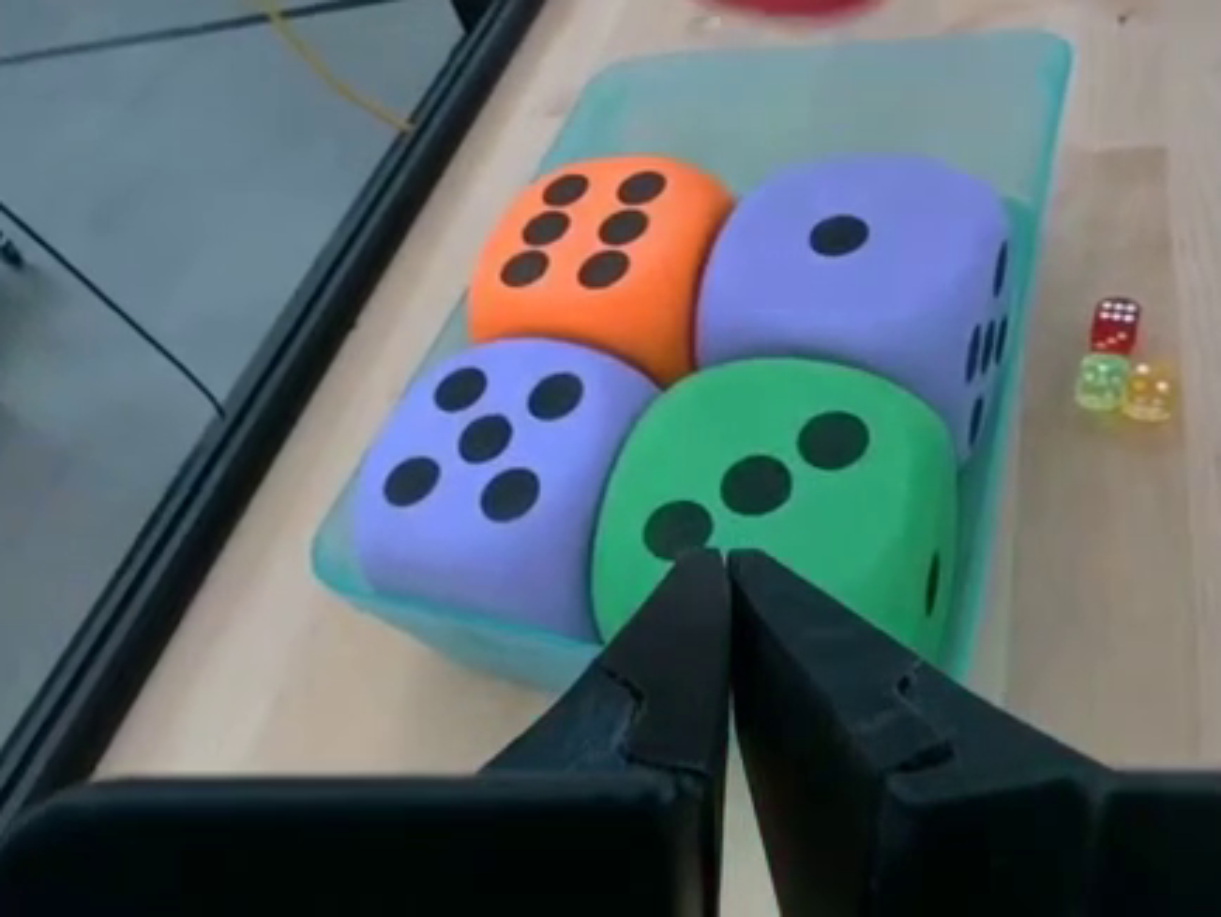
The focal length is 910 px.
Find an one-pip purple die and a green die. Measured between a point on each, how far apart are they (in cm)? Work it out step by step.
One-pip purple die: at (859, 268), depth: about 24.9 cm
Green die: at (783, 457), depth: about 21.6 cm
Difference across the image: about 5.7 cm
Depth difference = 24.9 - 21.6 = 3.3 cm
Distance = sqrt(difference across the image^2 + depth difference^2) = sqrt(5.7^2 + 3.3^2) = 6.6 cm
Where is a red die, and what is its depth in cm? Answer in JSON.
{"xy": [1115, 313], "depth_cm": 29.8}
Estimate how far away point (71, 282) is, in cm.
227.3
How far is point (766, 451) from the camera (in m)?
0.219
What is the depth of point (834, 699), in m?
0.068
